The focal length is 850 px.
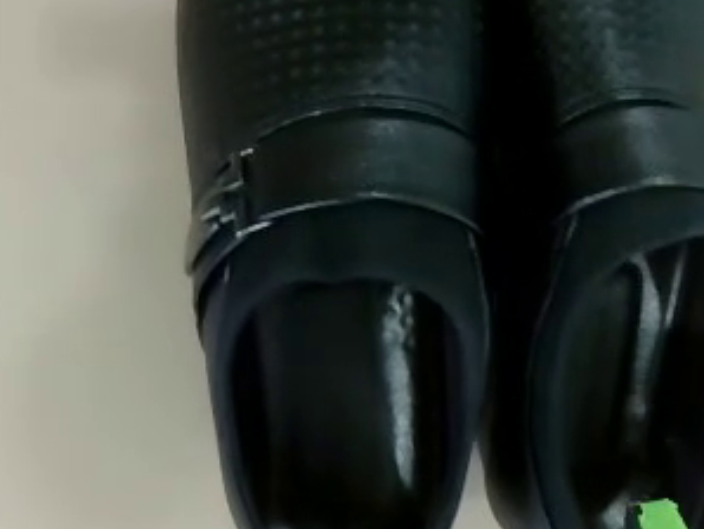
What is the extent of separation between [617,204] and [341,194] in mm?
66

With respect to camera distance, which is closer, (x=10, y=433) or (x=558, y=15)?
(x=558, y=15)

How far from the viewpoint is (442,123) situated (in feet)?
0.665

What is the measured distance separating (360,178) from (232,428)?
0.074 metres

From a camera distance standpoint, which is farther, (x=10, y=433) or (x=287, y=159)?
(x=10, y=433)

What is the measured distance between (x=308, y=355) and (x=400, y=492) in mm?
46

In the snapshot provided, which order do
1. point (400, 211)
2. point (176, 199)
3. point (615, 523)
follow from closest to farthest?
point (400, 211) → point (615, 523) → point (176, 199)

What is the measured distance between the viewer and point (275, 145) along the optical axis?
0.672 ft

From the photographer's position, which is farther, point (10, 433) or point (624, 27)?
point (10, 433)

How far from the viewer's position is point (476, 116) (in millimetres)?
211

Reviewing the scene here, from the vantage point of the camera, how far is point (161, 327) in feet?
0.931

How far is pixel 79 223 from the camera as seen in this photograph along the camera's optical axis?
27.3cm

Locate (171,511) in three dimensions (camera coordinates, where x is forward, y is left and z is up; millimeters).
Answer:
(302, 67, -91)

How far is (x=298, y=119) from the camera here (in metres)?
0.205

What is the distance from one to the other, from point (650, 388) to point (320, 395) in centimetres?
9.7

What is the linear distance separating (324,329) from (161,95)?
10.6cm

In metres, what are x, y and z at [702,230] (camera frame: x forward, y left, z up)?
(0.196, -0.085, 0.010)

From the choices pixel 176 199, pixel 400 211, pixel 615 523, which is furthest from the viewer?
pixel 176 199

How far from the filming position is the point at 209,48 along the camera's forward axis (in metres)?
0.229

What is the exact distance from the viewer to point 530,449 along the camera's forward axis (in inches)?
8.72

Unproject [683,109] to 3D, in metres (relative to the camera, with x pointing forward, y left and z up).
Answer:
(0.210, -0.086, 0.042)

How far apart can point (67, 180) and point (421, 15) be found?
0.130 metres

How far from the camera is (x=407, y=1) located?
21.1 centimetres
